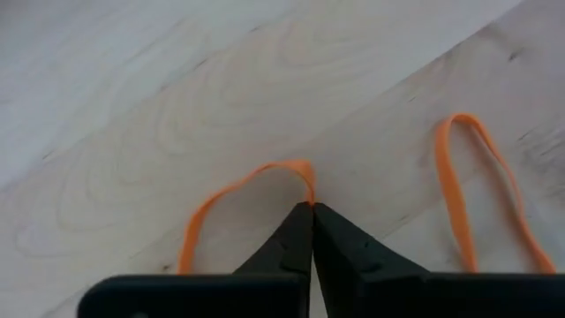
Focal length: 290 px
please estimate depth for the spot at (377, 77)
Answer: 11.8 cm
Please report the distance between the lens and the spot at (297, 187).
Answer: 11.2 cm
How far is the spot at (437, 15) from me, looking through this camera?
Answer: 11.7 cm
which one closer to camera, the spot at (533, 277) or the spot at (477, 140)?
Answer: The spot at (533, 277)
how far away is the spot at (254, 233) from the camera in this shot
Answer: 11.2 cm
